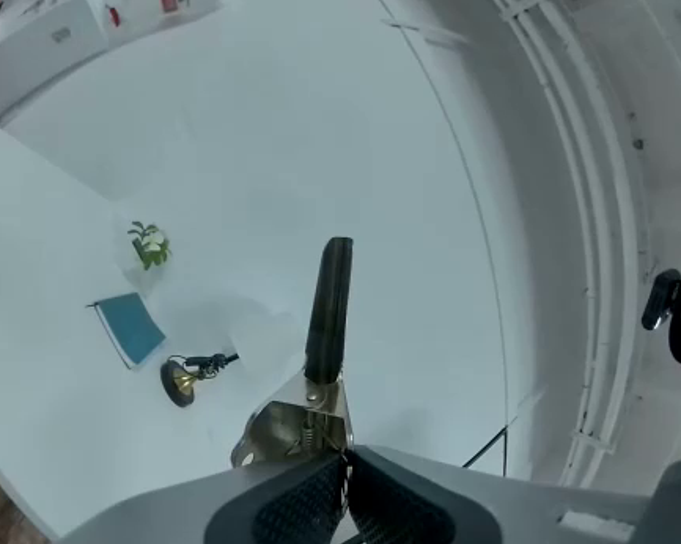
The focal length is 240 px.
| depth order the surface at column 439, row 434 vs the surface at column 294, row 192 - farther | the surface at column 439, row 434 |
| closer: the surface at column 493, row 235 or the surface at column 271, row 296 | the surface at column 271, row 296 |
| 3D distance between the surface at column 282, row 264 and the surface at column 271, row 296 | 11.0cm |
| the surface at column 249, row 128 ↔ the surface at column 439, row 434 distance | 161.4cm |
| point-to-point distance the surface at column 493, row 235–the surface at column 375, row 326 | 92.0cm |
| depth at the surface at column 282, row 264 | 78.2cm |
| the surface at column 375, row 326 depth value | 89.8cm |
